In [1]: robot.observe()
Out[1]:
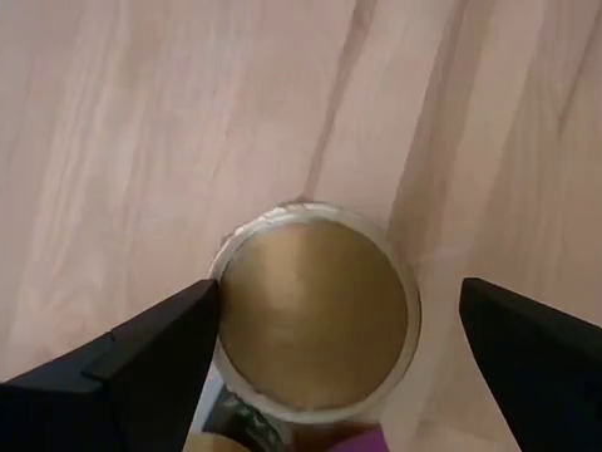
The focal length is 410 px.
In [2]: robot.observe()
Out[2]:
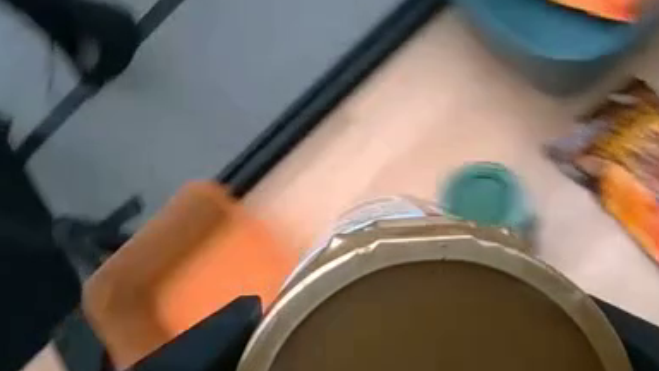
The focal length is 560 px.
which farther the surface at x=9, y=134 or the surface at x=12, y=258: surface at x=9, y=134
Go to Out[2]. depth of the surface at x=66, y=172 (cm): 167.6
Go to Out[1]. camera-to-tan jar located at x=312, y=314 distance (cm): 10.9
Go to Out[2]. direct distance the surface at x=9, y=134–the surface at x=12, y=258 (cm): 59.3
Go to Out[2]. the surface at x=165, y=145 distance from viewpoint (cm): 157.5
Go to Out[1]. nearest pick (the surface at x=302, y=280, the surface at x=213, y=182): surface at x=302, y=280
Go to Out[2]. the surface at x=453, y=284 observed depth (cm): 7.7
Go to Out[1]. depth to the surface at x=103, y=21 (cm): 21.2
